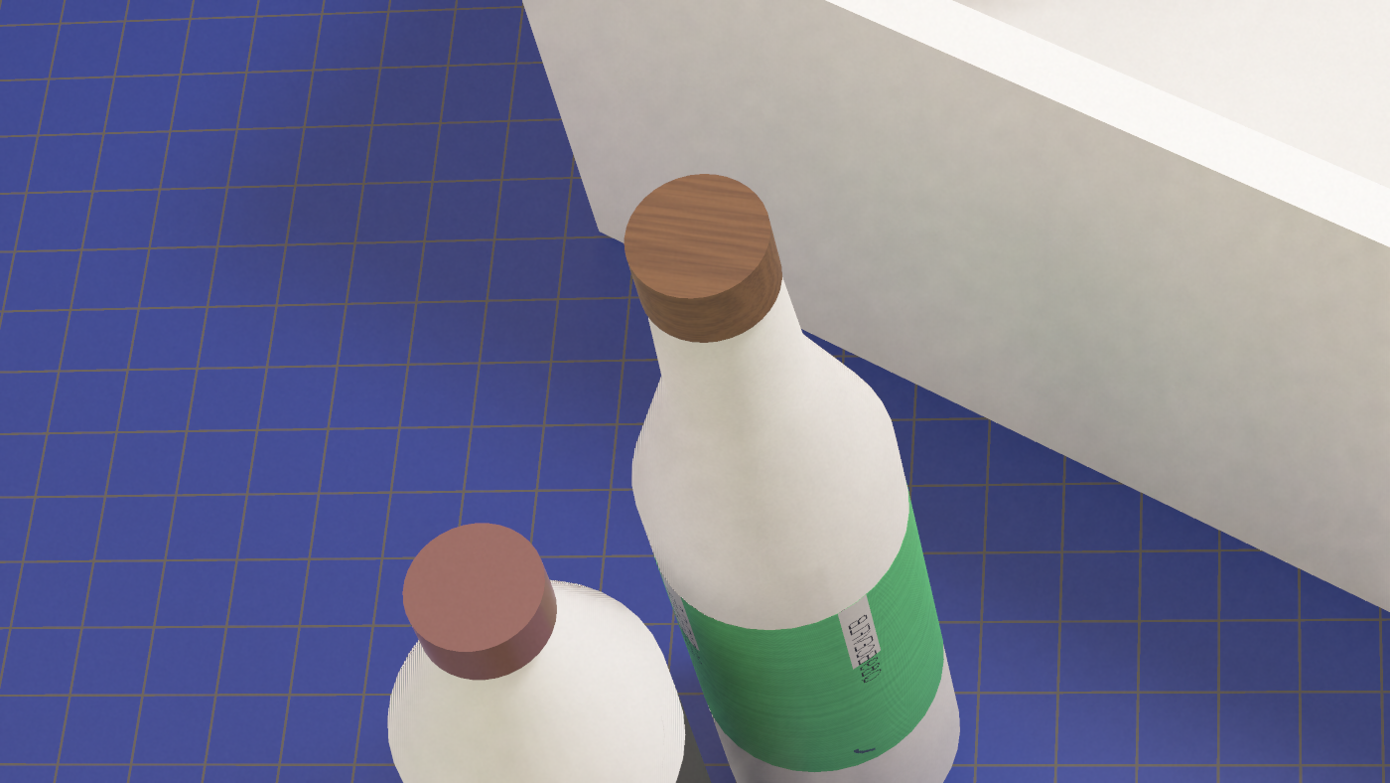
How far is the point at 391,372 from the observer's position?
1025mm

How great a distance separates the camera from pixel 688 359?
0.767 metres

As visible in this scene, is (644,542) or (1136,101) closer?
(1136,101)

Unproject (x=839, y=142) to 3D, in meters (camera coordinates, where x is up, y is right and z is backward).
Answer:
(0.061, 0.035, -0.908)

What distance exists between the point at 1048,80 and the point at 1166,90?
0.666ft

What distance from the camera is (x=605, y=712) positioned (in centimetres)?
79.3

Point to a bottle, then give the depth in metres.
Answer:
[779,513], 0.803 metres

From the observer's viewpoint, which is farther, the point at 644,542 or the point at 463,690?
the point at 644,542

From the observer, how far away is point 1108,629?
0.950m

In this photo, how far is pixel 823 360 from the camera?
80.5cm

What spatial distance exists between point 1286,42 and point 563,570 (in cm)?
24.9

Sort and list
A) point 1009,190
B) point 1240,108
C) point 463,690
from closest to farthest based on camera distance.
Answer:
1. point 463,690
2. point 1009,190
3. point 1240,108

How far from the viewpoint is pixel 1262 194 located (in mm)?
809

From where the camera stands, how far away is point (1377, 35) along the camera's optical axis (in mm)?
1026

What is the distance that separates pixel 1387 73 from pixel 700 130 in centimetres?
20.2

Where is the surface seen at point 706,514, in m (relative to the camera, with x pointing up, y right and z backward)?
(-0.027, 0.002, -0.806)

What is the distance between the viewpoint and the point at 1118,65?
1035 mm

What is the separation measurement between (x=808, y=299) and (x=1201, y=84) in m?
0.130
